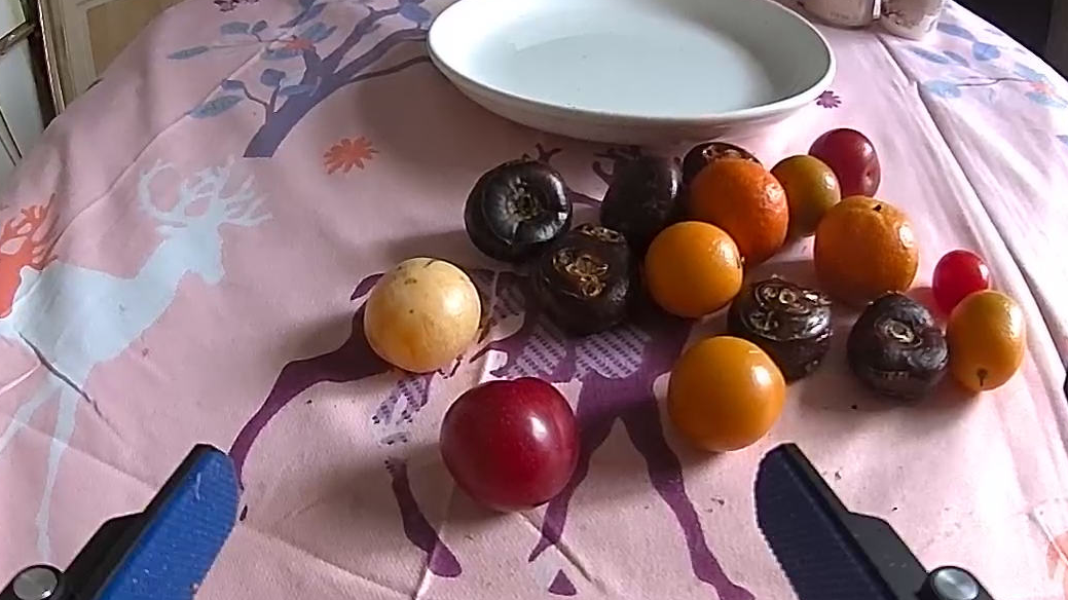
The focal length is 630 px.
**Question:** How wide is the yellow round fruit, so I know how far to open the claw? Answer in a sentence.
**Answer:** I'd estimate 4.3 centimetres.

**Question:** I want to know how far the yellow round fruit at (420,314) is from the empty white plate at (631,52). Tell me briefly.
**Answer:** Best guess: 27.7 centimetres.

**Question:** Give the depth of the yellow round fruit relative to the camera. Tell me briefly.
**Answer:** Roughly 21.7 centimetres.

